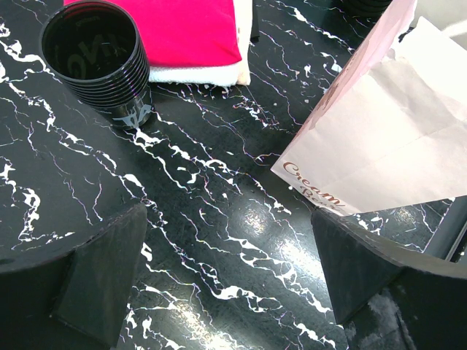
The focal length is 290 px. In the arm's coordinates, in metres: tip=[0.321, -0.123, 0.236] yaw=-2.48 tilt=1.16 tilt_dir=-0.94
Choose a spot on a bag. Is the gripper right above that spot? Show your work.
Bag: at (379, 146)
Going straight down, the gripper lands at: (218, 242)
Error right in the picture ~ 0.114 m
Error up in the picture ~ 0.060 m
Picture right, in the arm's axes = (cos(yaw), sin(yaw)) = (cos(-2.48), sin(-2.48)) = (-0.789, -0.614)
Picture up, in the arm's axes = (-sin(yaw), cos(yaw)) = (0.614, -0.789)
Move = error right * picture right + error up * picture up = 0.114 * (-0.789, -0.614) + 0.060 * (0.614, -0.789) = (-0.053, -0.117) m
Target = tip + move = (0.321, -0.123) + (-0.053, -0.117) = (0.268, -0.240) m
Length of the move = sqrt((-0.053)**2 + (-0.117)**2) = 0.128 m
Lined up (within 0.02 m)? 0.128 >= 0.02, so no
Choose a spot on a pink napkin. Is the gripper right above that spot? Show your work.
Pink napkin: at (182, 29)
Going straight down, the gripper lands at: (218, 242)
Error right in the picture ~ -0.056 m
Error up in the picture ~ 0.265 m
Picture right, in the arm's axes = (cos(yaw), sin(yaw)) = (cos(-2.48), sin(-2.48)) = (-0.789, -0.614)
Picture up, in the arm's axes = (-sin(yaw), cos(yaw)) = (0.614, -0.789)
Move = error right * picture right + error up * picture up = -0.056 * (-0.789, -0.614) + 0.265 * (0.614, -0.789) = (0.207, -0.175) m
Target = tip + move = (0.321, -0.123) + (0.207, -0.175) = (0.528, -0.298) m
Length of the move = sqrt(0.207**2 + (-0.175)**2) = 0.271 m
Lined up (within 0.02 m)? 0.271 >= 0.02, so no
